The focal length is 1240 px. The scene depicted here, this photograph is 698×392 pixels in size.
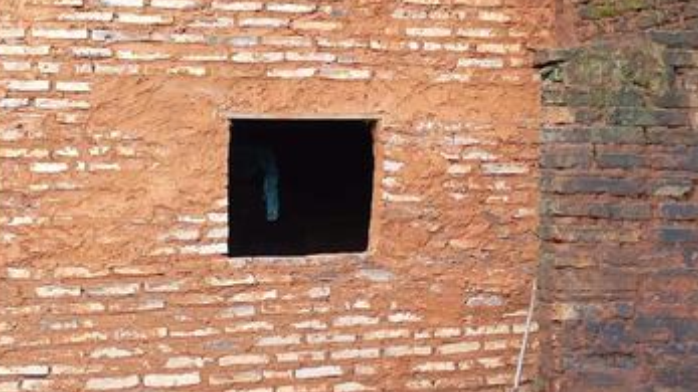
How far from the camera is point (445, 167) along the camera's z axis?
6.02m

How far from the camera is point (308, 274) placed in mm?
5812

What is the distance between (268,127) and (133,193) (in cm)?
233

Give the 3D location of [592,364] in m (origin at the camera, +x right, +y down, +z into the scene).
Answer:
(0.80, 0.55, 4.07)

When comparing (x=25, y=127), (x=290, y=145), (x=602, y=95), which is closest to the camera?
(x=602, y=95)

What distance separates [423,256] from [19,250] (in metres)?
1.89

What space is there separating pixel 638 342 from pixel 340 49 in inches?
90.2

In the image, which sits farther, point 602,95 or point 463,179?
point 463,179

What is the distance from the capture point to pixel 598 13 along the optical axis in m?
5.85

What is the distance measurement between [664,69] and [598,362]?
100 centimetres

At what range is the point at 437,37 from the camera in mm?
5972

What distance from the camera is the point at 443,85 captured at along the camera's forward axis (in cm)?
599

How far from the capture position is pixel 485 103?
607 cm

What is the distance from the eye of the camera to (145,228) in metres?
5.56

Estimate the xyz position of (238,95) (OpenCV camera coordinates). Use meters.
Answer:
(-0.51, -0.46, 5.68)

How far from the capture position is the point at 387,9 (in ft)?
19.3

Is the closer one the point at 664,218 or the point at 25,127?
the point at 664,218

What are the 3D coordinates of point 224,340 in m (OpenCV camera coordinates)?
(-0.57, 0.66, 5.71)

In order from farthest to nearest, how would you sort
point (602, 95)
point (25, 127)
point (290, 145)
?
point (290, 145), point (25, 127), point (602, 95)

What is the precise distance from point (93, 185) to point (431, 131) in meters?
1.63

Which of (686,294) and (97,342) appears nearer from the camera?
(686,294)

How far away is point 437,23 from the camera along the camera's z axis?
597 centimetres

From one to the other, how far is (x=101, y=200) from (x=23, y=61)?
2.26ft
